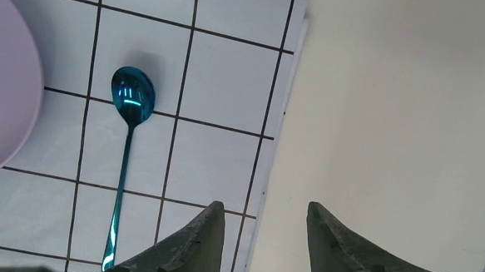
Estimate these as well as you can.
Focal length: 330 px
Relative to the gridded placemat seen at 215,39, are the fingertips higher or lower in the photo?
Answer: lower
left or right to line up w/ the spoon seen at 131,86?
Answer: left
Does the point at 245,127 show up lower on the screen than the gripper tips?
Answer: no
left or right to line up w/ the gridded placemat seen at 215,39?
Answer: left
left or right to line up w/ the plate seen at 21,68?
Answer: left
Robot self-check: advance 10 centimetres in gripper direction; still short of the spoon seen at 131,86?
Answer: yes
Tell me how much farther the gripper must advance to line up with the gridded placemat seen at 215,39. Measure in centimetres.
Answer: 20.0 centimetres
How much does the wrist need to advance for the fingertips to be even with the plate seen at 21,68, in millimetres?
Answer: 167 millimetres
